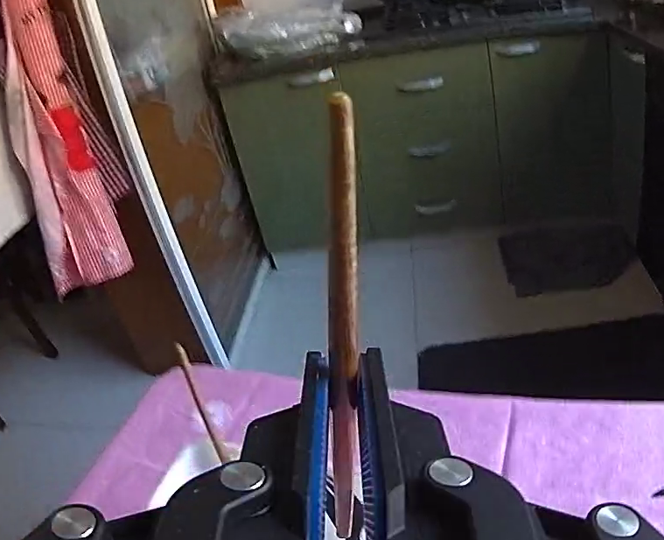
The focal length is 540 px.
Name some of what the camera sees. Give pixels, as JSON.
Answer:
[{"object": "dark brown chopstick", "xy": [340, 224]}]

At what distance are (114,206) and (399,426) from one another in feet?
4.272

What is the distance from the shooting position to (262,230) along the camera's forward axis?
1.983 m

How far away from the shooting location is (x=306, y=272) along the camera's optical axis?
2.012 m

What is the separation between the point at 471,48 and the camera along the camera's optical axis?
1.505 meters

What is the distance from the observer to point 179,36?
1482mm

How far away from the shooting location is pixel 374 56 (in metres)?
1.553

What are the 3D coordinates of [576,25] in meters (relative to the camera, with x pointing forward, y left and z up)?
(1.408, -0.753, 0.738)

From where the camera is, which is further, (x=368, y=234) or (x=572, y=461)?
(x=368, y=234)

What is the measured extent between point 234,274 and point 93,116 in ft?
2.469

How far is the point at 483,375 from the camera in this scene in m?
1.430

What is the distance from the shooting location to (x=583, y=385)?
1.294m

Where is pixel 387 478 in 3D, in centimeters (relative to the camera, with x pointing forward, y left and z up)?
(8.3, -0.9, -3.4)

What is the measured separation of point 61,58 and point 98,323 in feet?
4.004

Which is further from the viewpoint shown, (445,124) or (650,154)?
(445,124)

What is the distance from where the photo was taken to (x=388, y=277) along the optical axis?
189.5cm

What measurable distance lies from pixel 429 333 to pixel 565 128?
0.806m

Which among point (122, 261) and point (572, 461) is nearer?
point (572, 461)
